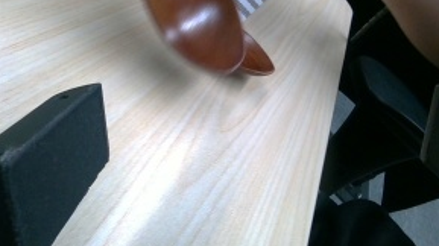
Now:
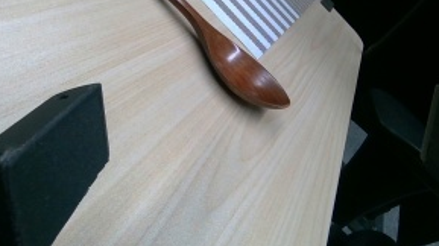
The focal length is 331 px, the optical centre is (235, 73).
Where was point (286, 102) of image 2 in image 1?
[270, 69]
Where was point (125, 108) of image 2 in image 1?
[84, 76]
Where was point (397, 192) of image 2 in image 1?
[382, 159]
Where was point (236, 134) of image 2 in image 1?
[215, 103]
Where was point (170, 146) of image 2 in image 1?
[139, 117]
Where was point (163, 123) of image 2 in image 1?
[130, 92]
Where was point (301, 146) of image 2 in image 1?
[287, 116]
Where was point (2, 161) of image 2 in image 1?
on the gripper
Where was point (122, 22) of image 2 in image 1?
out of view
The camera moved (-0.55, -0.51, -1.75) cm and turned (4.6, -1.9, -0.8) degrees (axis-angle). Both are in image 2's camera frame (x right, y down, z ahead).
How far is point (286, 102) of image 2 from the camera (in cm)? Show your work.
Match in image 1: (270, 69)
Lens distortion: small
With the camera's turn undone = (270, 69) rotated by (-4.6, 1.9, 0.8) degrees = (281, 96)
Shift in y = 96 − 102 = -6 px, too small to triangulate
Depth by eye ≈ 21.0 cm
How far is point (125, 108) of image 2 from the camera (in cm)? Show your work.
Match in image 1: (84, 76)
Lens distortion: small
With the camera's turn undone = (84, 76) rotated by (-4.6, 1.9, 0.8) degrees = (96, 100)
Shift in x = 96 − 125 = -29 px
Pixels from centre = 96 − 235 = -139 px
Depth = (focal length × move right − pixels from centre × move ahead) / shift = (331 × (-0.55) − (-139) × (-1.75)) / (-29) = (-182.05 − 243.25) / (-29) = -425.3 / (-29) = 14.7 cm
